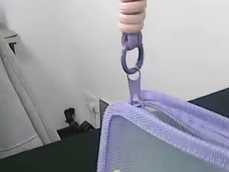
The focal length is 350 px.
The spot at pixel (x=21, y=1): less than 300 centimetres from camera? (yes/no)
Yes.
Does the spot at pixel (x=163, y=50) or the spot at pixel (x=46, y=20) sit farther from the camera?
The spot at pixel (x=46, y=20).
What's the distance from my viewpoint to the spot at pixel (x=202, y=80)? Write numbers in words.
One hundred thirteen centimetres.
